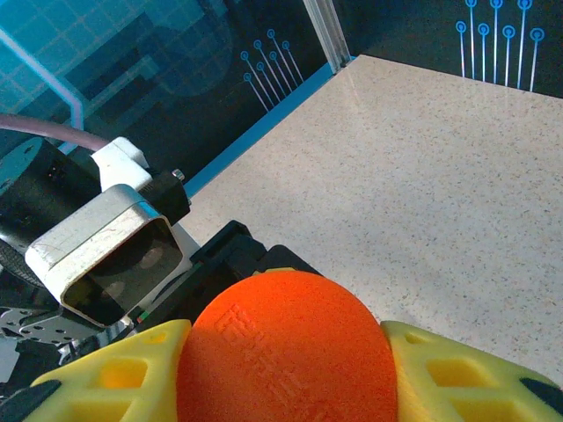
the spot at (174, 198) distance from lens: 14.0 centimetres
the spot at (99, 268) distance from lens: 11.0 centimetres
the cap at pixel (286, 352) distance from lens: 7.5 centimetres
the spot at (468, 262) distance from lens: 38.9 centimetres
